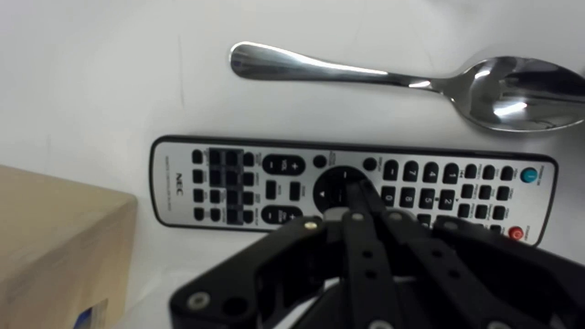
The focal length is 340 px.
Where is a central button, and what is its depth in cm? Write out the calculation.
Location: (330, 197)
Edge pixels: (318, 209), (350, 166)
Apparent span = sqrt((350 - 318)**2 + (209 - 166)**2) = 54 px
Real span ~ 2.9 cm
Distance = focal length * real span / apparent span = 340 * 2.9 / 54 = 18.3 cm
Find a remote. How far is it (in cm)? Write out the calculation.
Location: (234, 184)
Edge pixels: (150, 179), (552, 200)
Apparent span = sqrt((552 - 150)**2 + (200 - 179)**2) = 403 px
Real span ~ 21.4 cm
Distance = focal length * real span / apparent span = 340 * 21.4 / 403 = 18.1 cm
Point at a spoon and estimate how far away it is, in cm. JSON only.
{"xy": [517, 94], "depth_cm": 16.4}
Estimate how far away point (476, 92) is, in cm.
17.0
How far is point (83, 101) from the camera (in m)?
0.187
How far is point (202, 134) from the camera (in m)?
0.188
